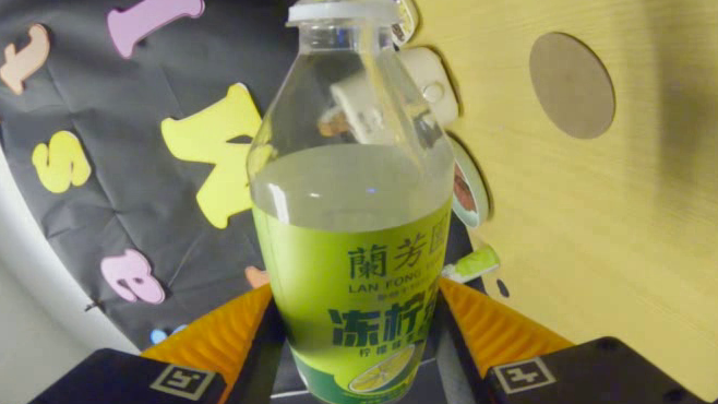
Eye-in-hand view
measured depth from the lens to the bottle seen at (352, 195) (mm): 80
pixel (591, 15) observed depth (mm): 180
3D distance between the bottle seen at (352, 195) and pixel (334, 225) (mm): 9
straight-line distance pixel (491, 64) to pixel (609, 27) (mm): 253
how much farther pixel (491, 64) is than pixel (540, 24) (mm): 159
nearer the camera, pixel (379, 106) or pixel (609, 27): pixel (379, 106)
